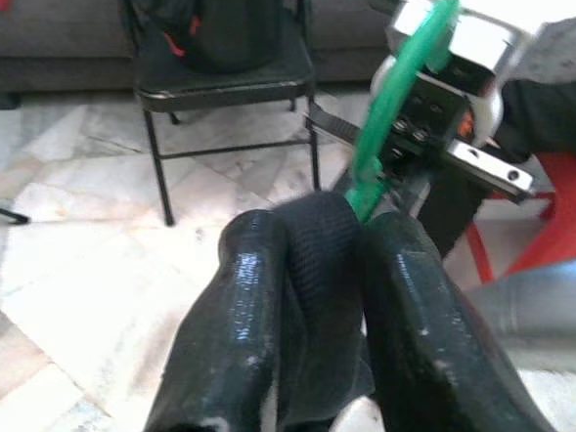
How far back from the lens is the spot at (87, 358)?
Close to 0.834m.
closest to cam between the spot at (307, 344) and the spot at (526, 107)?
The spot at (307, 344) sits closer.
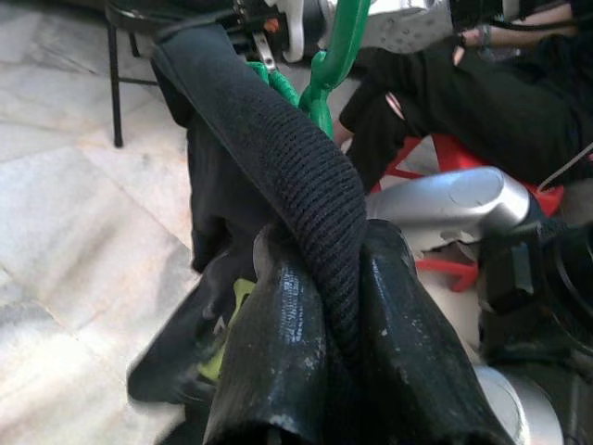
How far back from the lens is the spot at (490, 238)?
Close to 0.377m.
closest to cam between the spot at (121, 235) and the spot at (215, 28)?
The spot at (215, 28) sits closer.
